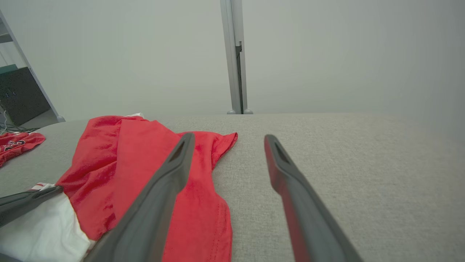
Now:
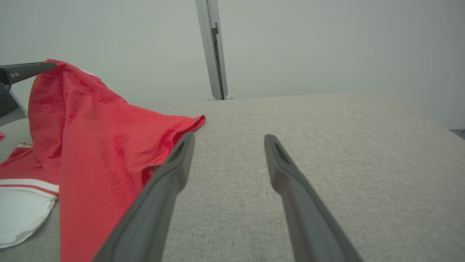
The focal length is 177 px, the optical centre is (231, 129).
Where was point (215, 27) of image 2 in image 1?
[239, 46]
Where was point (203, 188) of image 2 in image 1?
[234, 198]
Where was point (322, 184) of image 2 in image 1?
[348, 202]
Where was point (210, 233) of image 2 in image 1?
[243, 240]
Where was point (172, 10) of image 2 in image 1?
[201, 29]
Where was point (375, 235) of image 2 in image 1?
[401, 252]
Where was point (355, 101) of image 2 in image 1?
[378, 122]
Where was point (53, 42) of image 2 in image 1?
[90, 54]
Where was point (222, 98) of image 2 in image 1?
[241, 111]
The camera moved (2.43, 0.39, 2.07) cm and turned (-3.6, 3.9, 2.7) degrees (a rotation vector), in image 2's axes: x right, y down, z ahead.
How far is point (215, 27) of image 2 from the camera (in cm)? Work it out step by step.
Same point in image 1: (239, 46)
Lens distortion: small
Without the rotation = (239, 46) rotated by (3.6, -3.9, -2.7) degrees = (223, 32)
Disparity in x = 223 - 215 = 8 px, too small to triangulate
Estimated depth ≈ 56.6 cm
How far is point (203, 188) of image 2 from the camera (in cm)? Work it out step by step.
Same point in image 1: (234, 198)
Lens distortion: small
Without the rotation = (234, 198) rotated by (3.6, -3.9, -2.7) degrees = (225, 186)
Disparity in x = 225 - 203 = 22 px
Pixels from centre = 225 - 231 = -6 px
Depth = (focal length · move right - pixels from centre · move ahead) / disparity = (177 · 2.43 - (-6) · 2.07) / 22 = (430.11 - (-12.42)) / 22 = 442.53 / 22 = 20.1 cm
